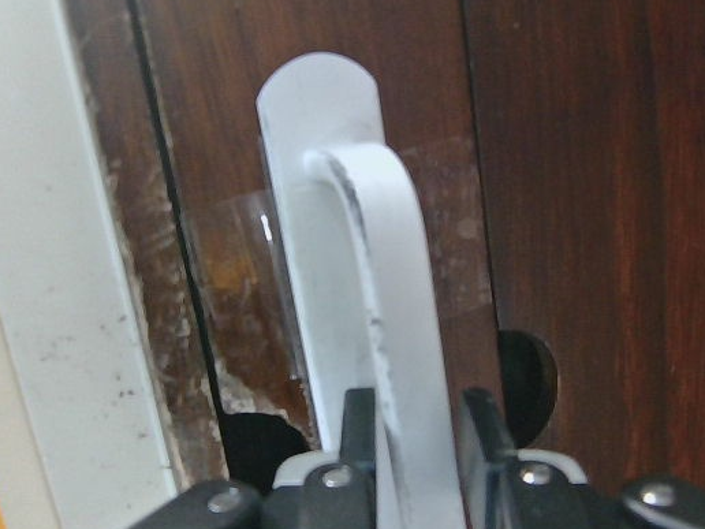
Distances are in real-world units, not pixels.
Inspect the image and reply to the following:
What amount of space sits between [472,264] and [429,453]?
5.8cm

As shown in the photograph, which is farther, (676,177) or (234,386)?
(676,177)

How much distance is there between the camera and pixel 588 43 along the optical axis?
179mm

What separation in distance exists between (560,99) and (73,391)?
14.9 centimetres

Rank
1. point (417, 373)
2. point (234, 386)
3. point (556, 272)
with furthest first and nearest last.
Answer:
point (556, 272)
point (234, 386)
point (417, 373)

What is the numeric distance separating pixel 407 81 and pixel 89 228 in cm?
8.5

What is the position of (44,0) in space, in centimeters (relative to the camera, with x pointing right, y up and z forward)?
(-6.5, 5.6, 13.6)

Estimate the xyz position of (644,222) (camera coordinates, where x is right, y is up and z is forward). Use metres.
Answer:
(0.090, 0.013, 0.195)

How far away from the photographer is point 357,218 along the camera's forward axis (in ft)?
0.44

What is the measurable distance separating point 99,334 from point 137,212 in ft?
0.10

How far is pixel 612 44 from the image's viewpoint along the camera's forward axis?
182 millimetres

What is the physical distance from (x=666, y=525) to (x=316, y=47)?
12.2 centimetres

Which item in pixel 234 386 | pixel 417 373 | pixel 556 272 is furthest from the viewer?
pixel 556 272

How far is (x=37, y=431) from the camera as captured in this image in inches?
5.98

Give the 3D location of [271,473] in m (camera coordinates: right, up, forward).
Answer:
(-0.021, -0.054, 0.167)

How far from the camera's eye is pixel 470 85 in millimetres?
170

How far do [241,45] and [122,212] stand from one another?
0.154ft

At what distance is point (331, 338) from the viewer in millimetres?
159

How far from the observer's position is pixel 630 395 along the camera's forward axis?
20.4 cm

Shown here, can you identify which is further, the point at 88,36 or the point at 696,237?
the point at 696,237

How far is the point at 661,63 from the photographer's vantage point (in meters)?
0.19

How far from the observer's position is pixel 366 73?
156mm

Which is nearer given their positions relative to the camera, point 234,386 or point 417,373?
point 417,373
